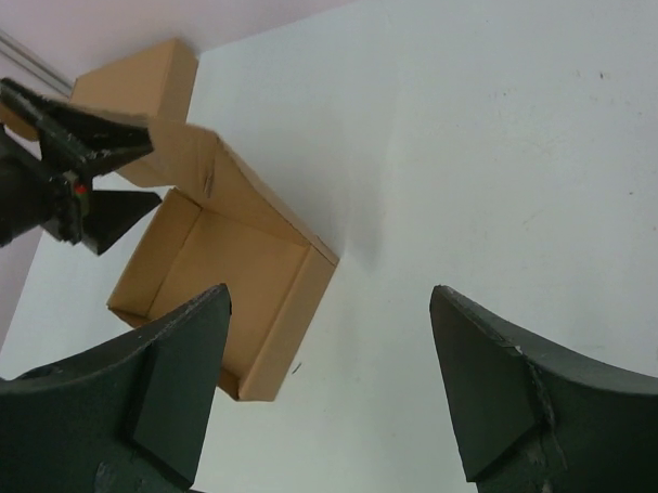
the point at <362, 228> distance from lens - 0.501 m
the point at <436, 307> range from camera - 0.141 m
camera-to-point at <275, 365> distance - 0.453 m
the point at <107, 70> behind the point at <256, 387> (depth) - 0.341 m
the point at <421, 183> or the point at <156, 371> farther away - the point at <421, 183>
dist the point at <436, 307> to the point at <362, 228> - 0.362 m
